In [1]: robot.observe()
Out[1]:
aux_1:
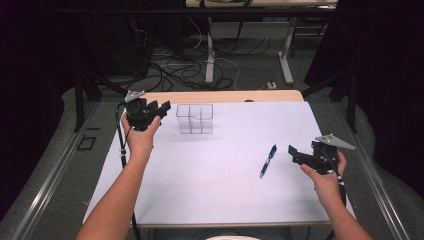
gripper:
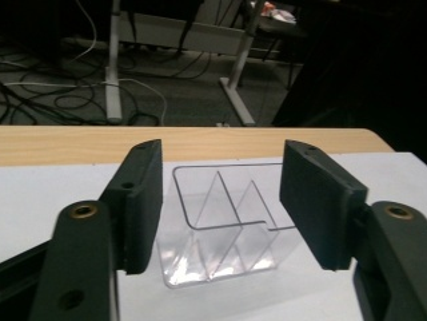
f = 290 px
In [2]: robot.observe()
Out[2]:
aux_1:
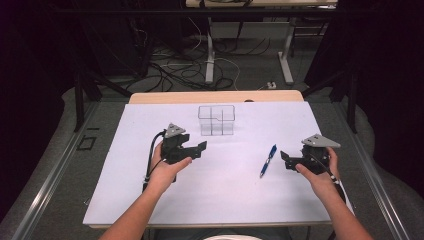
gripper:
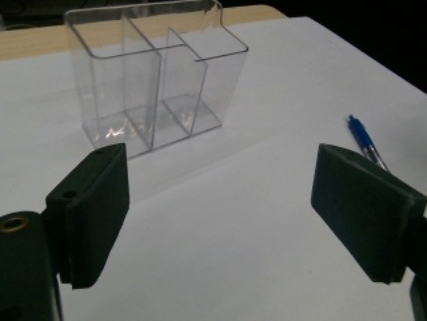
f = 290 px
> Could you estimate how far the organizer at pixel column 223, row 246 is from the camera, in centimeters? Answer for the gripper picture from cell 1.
25.4 centimeters
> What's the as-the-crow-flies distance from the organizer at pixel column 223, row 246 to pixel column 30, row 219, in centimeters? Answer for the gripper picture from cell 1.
19.0 centimeters
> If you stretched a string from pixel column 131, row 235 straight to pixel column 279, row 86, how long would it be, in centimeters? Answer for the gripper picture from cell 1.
222.3 centimeters
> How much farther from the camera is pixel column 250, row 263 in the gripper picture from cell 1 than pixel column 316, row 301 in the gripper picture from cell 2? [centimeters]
7.6 centimeters
